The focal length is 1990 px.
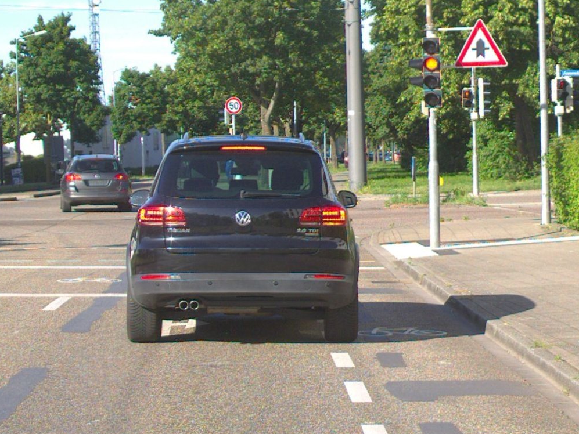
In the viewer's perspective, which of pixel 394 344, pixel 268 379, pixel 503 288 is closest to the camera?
pixel 268 379

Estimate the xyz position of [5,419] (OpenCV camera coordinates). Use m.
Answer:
(-1.60, 1.14, 11.27)

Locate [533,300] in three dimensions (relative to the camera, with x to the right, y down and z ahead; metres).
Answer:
(2.34, 0.80, 18.97)

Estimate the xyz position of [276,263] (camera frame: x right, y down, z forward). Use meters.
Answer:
(-0.10, 0.36, 15.17)

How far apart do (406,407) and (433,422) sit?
463mm

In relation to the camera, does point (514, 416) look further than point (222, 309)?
No

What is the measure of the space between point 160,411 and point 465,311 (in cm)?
829

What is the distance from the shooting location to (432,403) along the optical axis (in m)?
12.1

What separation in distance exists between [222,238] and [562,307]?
14.1 ft

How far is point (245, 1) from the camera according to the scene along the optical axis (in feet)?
253

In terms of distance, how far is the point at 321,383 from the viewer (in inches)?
517

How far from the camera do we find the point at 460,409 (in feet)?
38.5

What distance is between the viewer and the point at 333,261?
1512 cm

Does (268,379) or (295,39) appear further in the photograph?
(295,39)

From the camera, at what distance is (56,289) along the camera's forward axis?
2270 cm

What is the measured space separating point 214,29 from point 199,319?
63641 mm

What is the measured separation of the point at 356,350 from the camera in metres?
15.4

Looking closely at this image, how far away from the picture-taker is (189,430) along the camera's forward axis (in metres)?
10.9

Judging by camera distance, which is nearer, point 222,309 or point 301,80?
point 222,309

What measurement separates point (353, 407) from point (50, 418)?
72.3 inches

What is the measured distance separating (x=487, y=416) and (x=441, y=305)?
9.09 meters

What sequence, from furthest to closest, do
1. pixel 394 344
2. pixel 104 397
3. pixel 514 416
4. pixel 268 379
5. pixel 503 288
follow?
pixel 503 288, pixel 394 344, pixel 268 379, pixel 104 397, pixel 514 416

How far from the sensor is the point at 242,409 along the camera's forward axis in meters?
11.7
